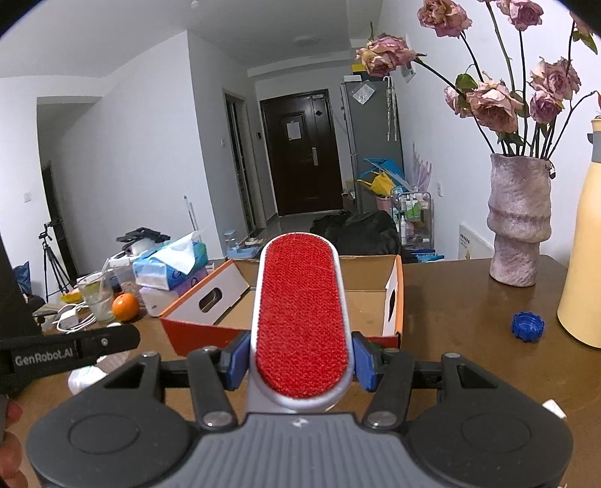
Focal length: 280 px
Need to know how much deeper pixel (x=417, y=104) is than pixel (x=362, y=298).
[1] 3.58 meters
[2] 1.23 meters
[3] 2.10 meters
2
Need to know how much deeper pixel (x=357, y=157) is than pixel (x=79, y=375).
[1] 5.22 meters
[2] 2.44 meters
2
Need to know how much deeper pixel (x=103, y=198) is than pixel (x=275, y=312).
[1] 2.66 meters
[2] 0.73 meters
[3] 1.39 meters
1
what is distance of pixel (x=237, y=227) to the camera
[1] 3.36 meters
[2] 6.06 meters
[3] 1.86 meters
1
